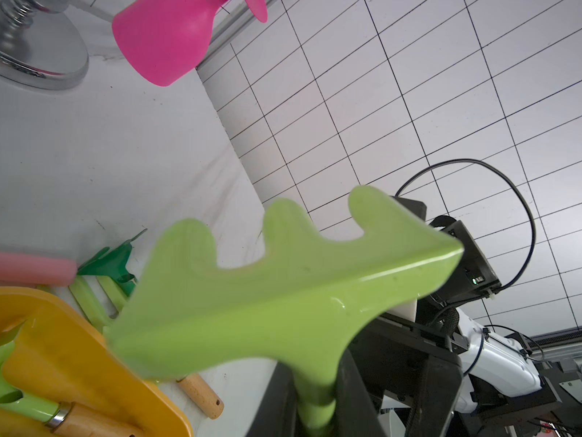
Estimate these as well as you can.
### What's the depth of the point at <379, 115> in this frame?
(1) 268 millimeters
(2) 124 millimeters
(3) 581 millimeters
(3)

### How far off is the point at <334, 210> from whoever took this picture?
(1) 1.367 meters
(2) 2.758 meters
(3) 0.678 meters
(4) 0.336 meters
(3)

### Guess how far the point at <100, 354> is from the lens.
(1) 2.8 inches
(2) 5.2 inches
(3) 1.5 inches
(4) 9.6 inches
(4)

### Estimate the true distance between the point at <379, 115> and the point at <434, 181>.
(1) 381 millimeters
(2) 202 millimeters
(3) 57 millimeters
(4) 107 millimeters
(2)

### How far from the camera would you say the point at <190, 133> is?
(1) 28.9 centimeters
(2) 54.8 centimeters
(2)

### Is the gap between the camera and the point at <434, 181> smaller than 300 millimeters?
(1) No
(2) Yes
(1)

